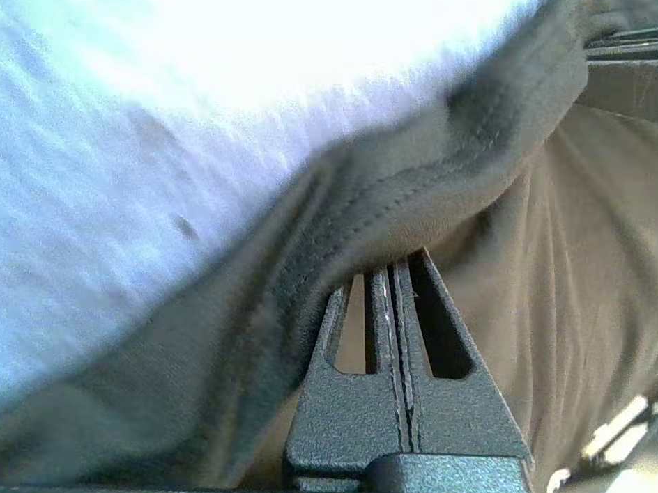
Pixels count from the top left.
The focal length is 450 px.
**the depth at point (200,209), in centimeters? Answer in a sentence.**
Point (200,209) sits 11.6 centimeters from the camera.

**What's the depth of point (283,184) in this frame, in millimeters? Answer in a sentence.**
The distance from the camera to point (283,184) is 127 millimeters.

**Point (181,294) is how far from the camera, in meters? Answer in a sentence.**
Along the camera's viewing axis, point (181,294) is 0.116 meters out.

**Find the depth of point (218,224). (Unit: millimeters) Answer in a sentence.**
Point (218,224) appears at a camera distance of 119 millimeters.

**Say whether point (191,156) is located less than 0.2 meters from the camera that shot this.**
yep

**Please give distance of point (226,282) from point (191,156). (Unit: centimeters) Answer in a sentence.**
The real-world distance between point (226,282) and point (191,156) is approximately 3.3 centimeters.

